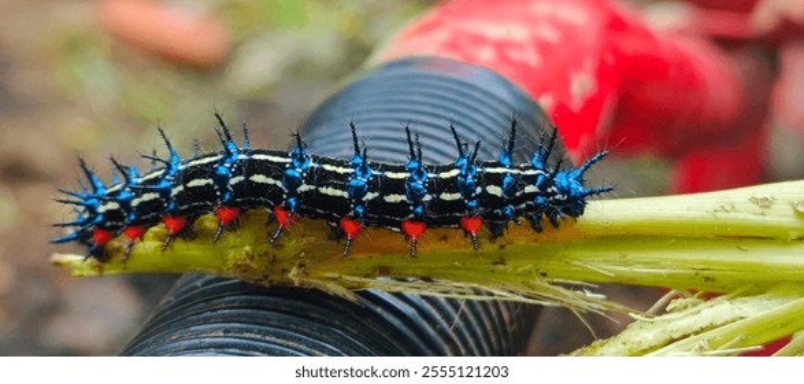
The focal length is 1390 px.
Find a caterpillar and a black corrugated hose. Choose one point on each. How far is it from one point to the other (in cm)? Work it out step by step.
Caterpillar: at (328, 191), depth ≈ 12.4 cm
Black corrugated hose: at (377, 313), depth ≈ 13.1 cm
Offset in the image plane ≈ 1.2 cm
Depth offset = 13.1 − 12.4 = 0.7 cm
Straight-line distance = √(offset in the image plane² + depth offset²) = √(1.2² + 0.7²) = 1.4 cm
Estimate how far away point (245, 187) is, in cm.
12.5
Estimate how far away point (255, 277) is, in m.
0.13
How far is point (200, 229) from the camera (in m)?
0.13
